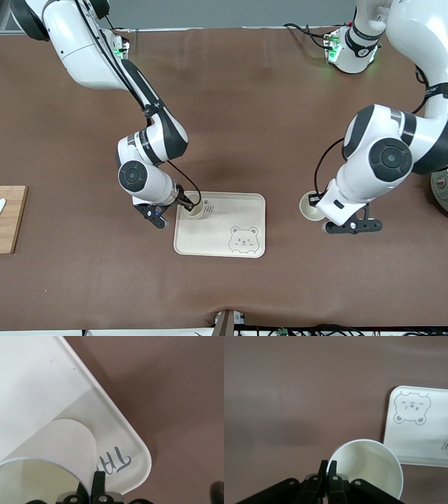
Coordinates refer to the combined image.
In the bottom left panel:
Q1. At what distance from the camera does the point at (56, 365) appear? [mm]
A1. about 185 mm

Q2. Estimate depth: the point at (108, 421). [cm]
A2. about 19.9 cm

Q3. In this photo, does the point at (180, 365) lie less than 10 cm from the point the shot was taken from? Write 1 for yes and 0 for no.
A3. 0

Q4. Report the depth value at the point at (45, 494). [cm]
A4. about 17.7 cm

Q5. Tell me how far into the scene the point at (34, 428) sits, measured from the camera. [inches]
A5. about 8.3 in

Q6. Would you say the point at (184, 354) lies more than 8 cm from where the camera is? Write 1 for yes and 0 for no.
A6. 1

